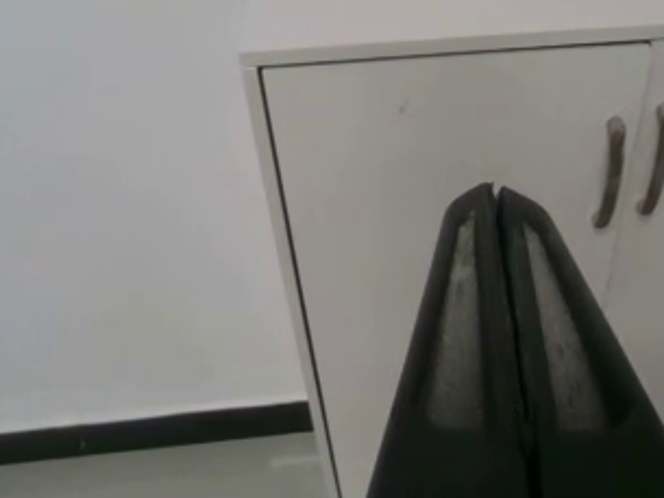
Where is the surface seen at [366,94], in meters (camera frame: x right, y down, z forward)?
(0.025, -0.108, 0.498)

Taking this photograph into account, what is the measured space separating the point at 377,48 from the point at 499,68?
0.287 ft

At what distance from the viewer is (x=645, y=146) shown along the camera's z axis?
0.535 meters

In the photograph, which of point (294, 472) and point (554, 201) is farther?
point (294, 472)

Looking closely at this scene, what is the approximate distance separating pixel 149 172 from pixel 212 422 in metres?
0.514

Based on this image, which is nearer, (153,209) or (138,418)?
(153,209)

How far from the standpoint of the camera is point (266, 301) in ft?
3.556

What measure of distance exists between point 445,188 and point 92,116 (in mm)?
503

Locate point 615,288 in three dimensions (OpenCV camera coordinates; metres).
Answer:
(0.266, 0.037, 0.639)

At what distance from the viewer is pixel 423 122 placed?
51.4 centimetres

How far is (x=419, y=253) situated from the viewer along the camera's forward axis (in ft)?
1.963

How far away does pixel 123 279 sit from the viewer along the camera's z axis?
1048 mm

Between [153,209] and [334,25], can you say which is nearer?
[334,25]

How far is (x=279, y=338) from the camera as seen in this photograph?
1141 mm

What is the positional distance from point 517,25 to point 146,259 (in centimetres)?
68.6

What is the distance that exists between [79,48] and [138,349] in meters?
0.492

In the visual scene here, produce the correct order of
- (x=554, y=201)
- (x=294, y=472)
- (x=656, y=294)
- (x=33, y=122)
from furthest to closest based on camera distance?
(x=294, y=472) → (x=33, y=122) → (x=656, y=294) → (x=554, y=201)

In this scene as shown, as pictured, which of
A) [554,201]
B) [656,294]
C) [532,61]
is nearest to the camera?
[532,61]

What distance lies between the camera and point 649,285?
2.109 ft

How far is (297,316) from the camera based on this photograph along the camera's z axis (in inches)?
24.74

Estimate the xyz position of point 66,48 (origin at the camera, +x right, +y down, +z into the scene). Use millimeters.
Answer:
(-288, -221, 827)

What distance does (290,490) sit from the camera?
1209mm

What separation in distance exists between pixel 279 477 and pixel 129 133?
0.642m
